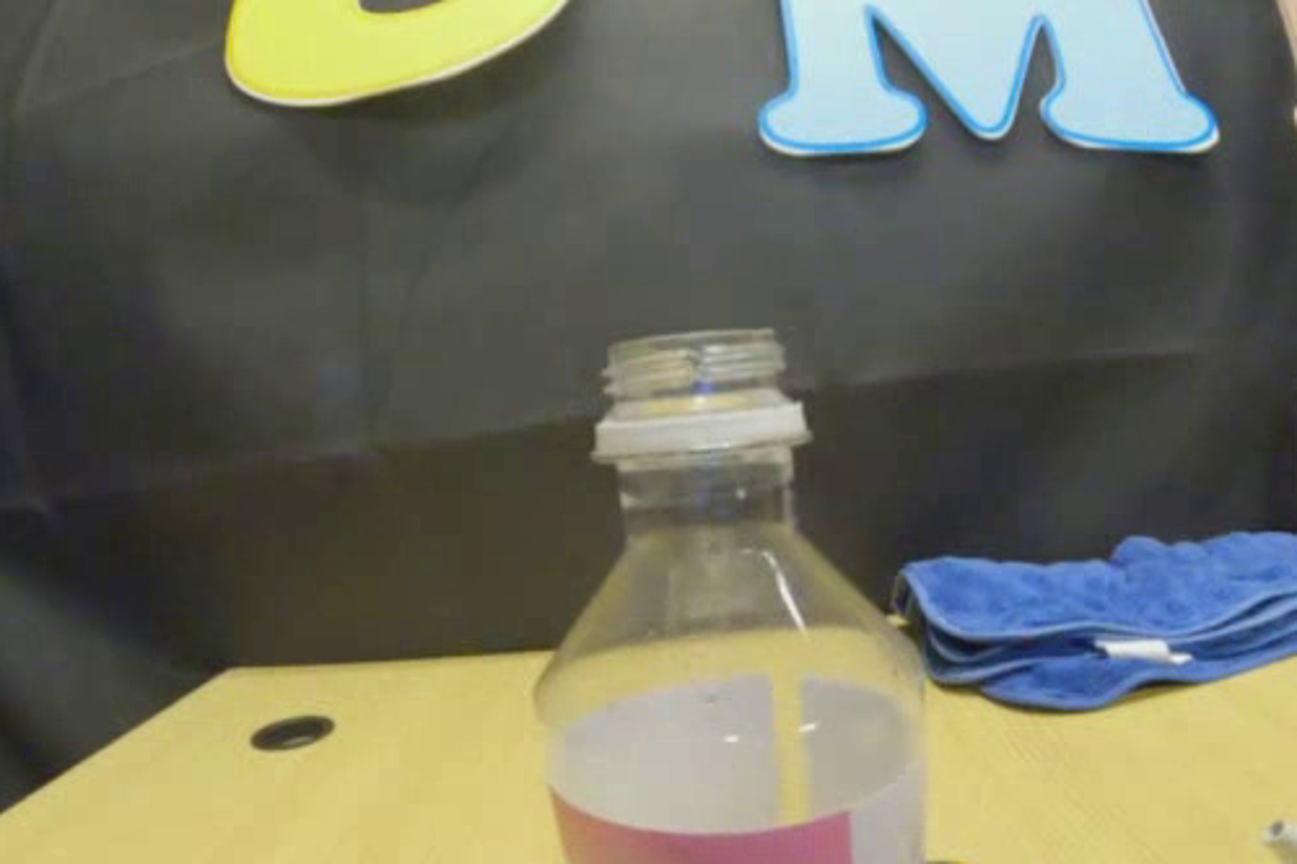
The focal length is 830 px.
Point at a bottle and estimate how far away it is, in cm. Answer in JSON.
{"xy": [737, 686], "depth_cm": 10.3}
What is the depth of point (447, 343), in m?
0.529
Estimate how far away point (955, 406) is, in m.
0.555
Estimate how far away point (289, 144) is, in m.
0.494
